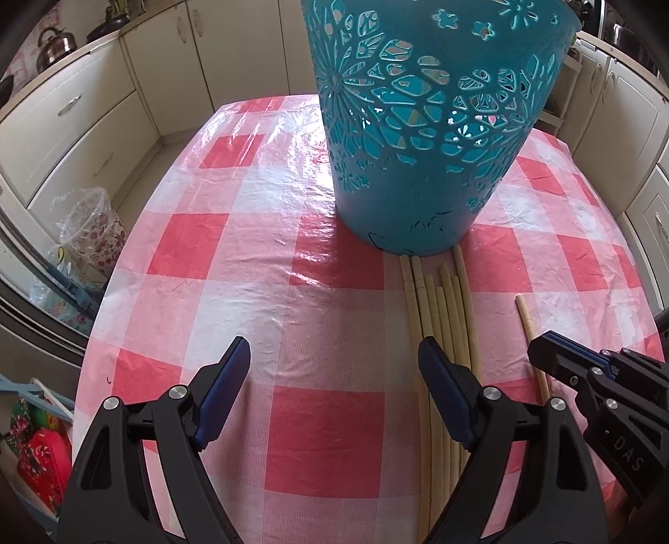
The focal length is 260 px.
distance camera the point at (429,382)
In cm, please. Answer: Estimated at 9.8 cm.
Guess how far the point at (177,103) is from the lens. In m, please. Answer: 0.857 m from the camera.
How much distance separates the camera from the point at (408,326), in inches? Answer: The point at (408,326) sits about 5.2 in away.
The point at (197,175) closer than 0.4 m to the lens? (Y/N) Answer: Y
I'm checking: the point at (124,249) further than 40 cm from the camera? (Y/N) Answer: N
